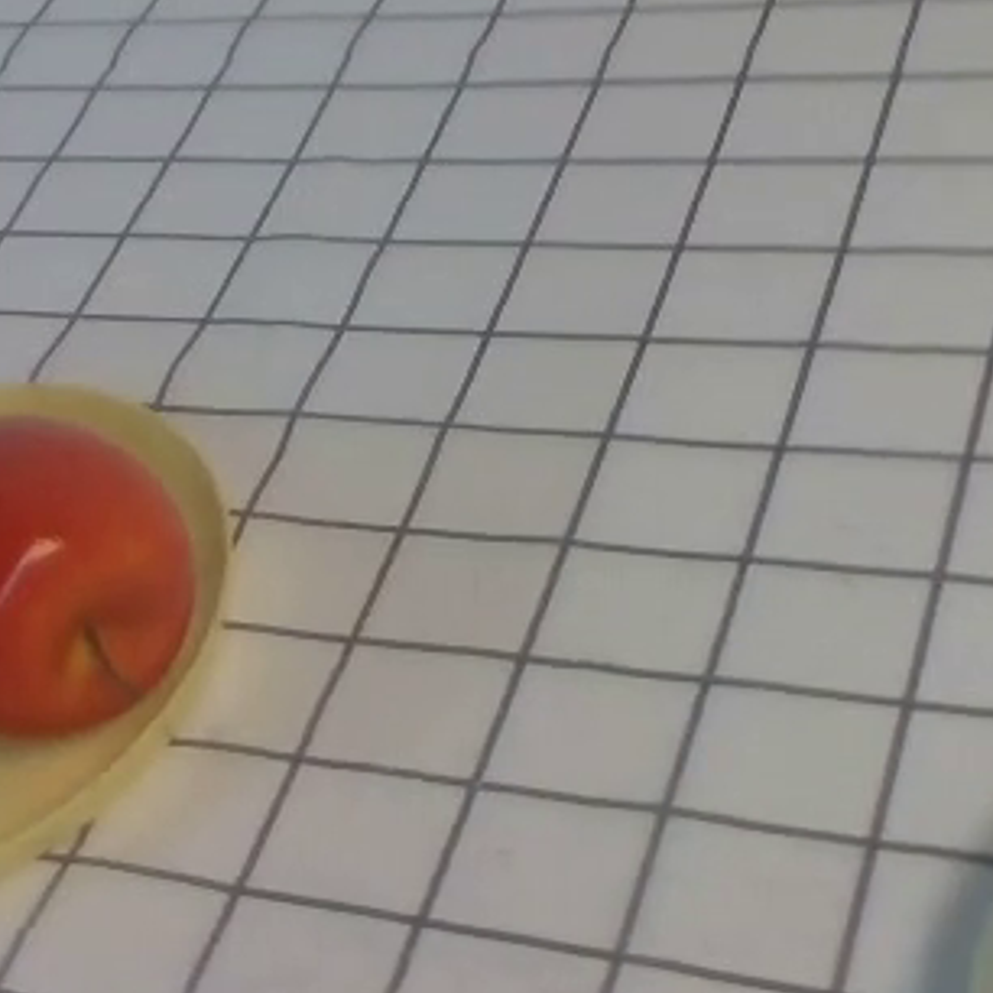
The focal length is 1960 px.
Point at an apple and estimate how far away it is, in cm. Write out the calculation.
Pixel: (27, 582)
Edges: (29, 416), (29, 735)
Size in pixels = 735 - 416 = 319 px
Physical size: about 8.3 cm
Depth = focal length * physical size / size in pixels = 1960 * 8.3 / 319 = 51.0 cm
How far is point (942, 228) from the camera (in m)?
0.582
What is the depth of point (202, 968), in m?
0.482
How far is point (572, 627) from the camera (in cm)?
52.1
